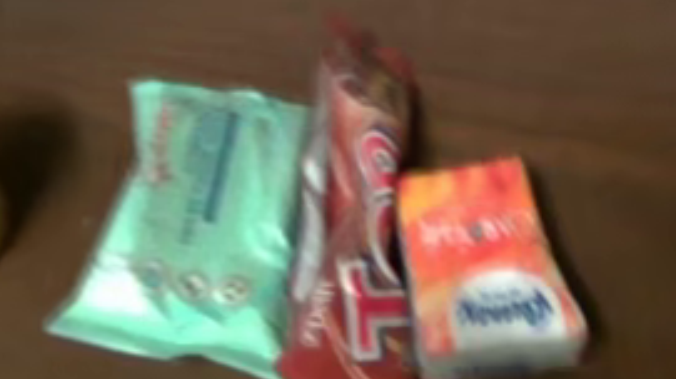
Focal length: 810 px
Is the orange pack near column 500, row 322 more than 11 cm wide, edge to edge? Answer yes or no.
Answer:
no
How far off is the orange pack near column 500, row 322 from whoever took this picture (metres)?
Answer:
0.251 m.
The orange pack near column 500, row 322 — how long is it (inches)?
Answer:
I'd put the orange pack near column 500, row 322 at 2.7 in.
